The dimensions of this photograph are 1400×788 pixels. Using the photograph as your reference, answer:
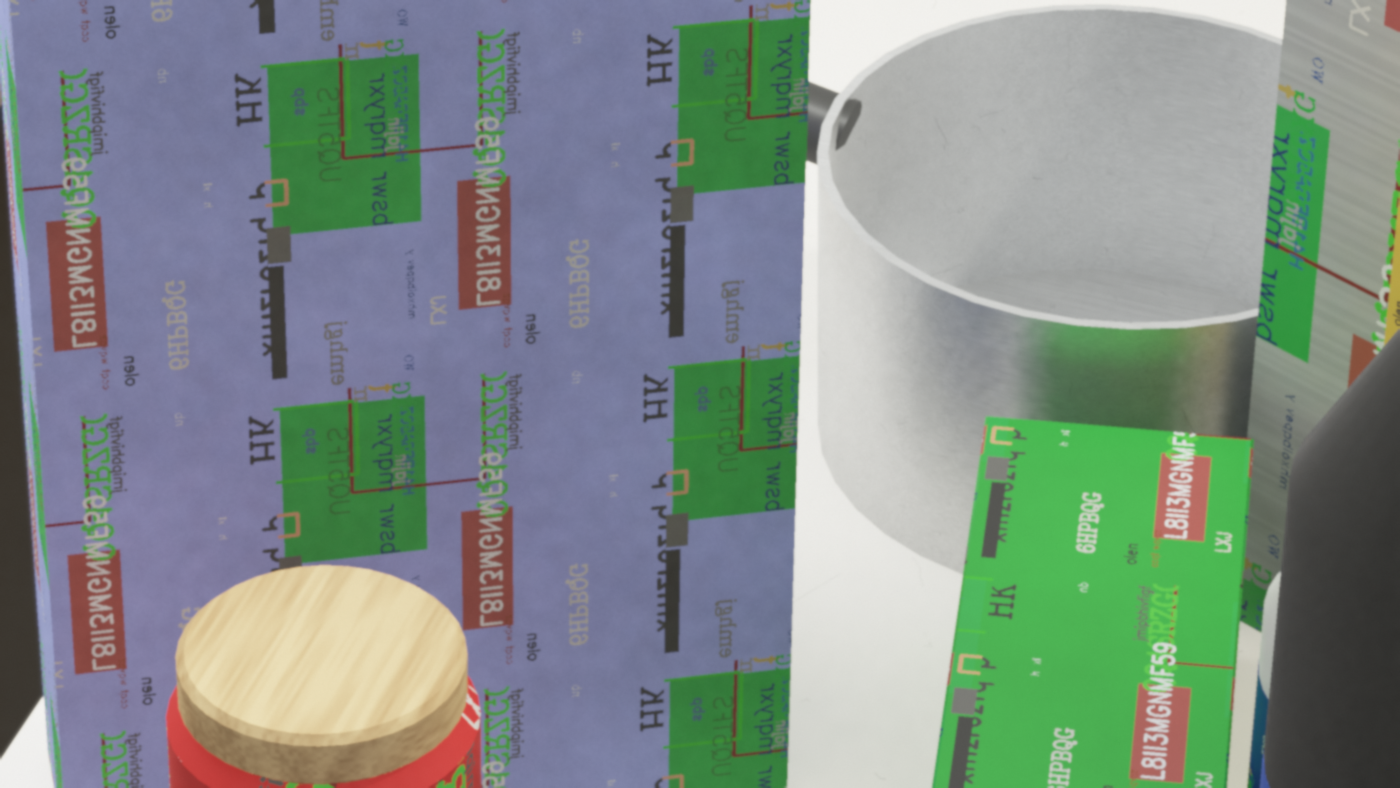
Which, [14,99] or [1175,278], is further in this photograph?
[1175,278]

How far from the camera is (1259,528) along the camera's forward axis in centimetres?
152.6

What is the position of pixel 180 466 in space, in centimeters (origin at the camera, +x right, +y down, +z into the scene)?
(-13.0, 1.8, 138.4)

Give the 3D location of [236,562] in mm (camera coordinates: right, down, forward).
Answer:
(-118, 43, 1405)

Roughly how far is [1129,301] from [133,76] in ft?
1.46

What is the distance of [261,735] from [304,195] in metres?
0.15

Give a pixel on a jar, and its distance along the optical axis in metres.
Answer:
(323, 687), 1.286 metres

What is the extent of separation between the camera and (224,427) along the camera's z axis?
54.33 inches

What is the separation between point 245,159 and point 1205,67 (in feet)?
1.31

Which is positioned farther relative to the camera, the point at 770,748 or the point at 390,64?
the point at 770,748

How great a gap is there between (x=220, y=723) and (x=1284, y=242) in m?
0.35

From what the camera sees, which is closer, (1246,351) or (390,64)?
(390,64)

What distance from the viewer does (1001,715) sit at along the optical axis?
4.568ft

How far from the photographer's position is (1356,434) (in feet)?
3.90

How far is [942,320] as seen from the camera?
4.983 feet

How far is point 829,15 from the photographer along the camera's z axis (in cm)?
181.2

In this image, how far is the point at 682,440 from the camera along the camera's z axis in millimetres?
1411

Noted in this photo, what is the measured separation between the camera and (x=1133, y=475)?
1.48 m
